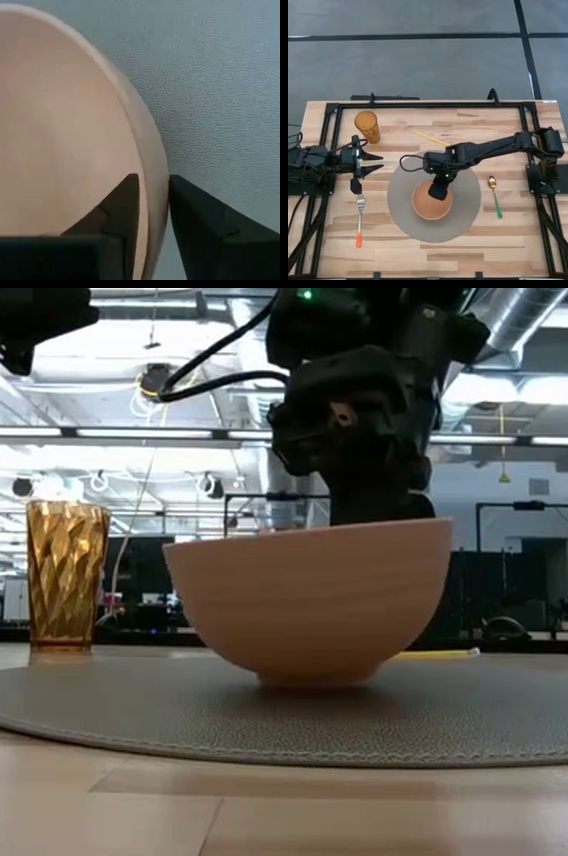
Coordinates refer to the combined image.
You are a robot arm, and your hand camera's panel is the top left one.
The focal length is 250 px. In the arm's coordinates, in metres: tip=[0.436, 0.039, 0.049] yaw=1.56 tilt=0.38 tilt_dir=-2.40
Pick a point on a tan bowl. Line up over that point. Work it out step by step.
Tan bowl: at (20, 140)
Going straight down, the gripper lands at: (155, 182)
Gap right in the picture ≈ -0.090 m
Gap up in the picture ≈ 0.015 m
Picture right, in the arm's axes = (cos(yaw), sin(yaw)) = (cos(1.56), sin(1.56)) = (0.011, 1.000)
Picture up, in the arm's axes = (-sin(yaw), cos(yaw)) = (-1.000, 0.011)
Move = gap right × picture right + gap up × picture up = -0.090 × (0.011, 1.000) + 0.015 × (-1.000, 0.011) = (-0.016, -0.090) m
Target = tip + move = (0.436, 0.039) + (-0.016, -0.090) = (0.420, -0.051) m
Length of the move = √((-0.016)² + (-0.090)²) = 0.091 m
Lined up already (within 0.02 m)? 0.091 ≥ 0.02, so no
